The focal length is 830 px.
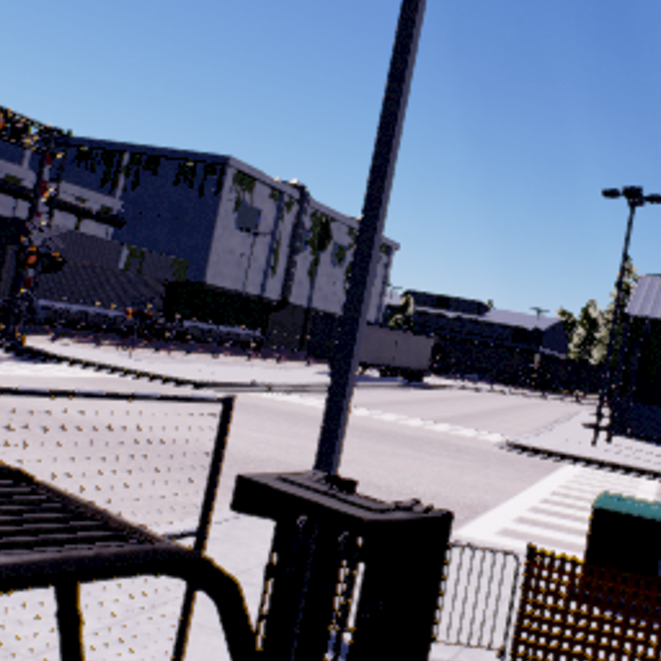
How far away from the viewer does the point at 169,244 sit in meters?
74.7

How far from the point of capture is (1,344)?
116ft

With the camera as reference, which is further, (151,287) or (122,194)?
(122,194)

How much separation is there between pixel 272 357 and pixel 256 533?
163ft

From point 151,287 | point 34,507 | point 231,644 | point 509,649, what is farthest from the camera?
point 151,287

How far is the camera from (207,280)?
2866 inches

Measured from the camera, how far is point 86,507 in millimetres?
2249

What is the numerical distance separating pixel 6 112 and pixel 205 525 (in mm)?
33181

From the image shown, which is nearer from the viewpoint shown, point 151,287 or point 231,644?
point 231,644

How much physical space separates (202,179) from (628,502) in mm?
67267

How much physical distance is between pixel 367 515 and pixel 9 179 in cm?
6919

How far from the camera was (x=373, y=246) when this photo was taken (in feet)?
25.0

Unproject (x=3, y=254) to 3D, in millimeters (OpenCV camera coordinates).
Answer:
(-15011, -3793, 44230)

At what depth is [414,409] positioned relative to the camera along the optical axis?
127 feet

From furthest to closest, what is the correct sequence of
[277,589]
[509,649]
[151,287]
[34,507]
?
[151,287]
[509,649]
[277,589]
[34,507]

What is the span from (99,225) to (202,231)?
29.4ft

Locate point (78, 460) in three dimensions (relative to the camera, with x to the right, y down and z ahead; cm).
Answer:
(-396, 214, 1519)

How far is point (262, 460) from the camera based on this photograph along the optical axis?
17797 mm

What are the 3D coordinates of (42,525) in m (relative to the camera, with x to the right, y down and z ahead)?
(-0.57, 0.40, 1.91)

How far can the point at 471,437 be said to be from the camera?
2927 cm

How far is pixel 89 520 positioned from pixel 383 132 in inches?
241

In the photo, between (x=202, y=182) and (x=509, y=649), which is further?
(x=202, y=182)

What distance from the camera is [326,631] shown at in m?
2.87
